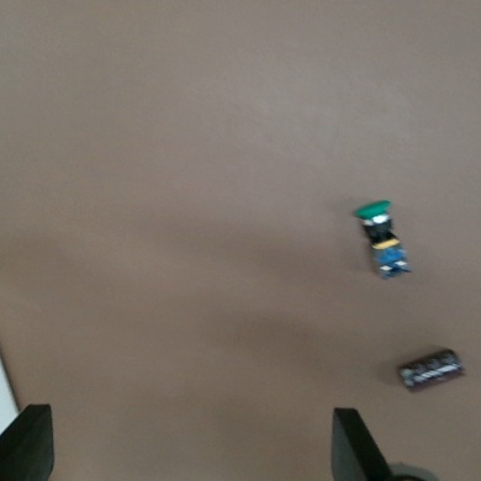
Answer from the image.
| L/R of the small dark cylinder @ (432, 369) w.r.t. gripper | right |
| L/R of the green-capped button @ (379, 238) w.r.t. gripper | right |
| fingers-to-green-capped button @ (379, 238) vertical offset, gripper frame (mm; count down as positive) | -28 |
| the small dark cylinder @ (432, 369) ahead of fingertips along the tool axis (mm) | 339 |
| TCP to the green-capped button @ (379, 238) along tool axis (mm) | 343 |
